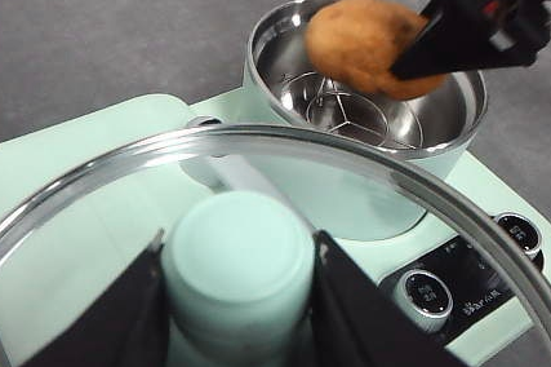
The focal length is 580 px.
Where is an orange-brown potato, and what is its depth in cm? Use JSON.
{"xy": [356, 35], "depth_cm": 38.2}
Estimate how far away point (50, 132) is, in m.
0.39
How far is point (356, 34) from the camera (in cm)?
38.2
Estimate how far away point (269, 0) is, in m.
0.68
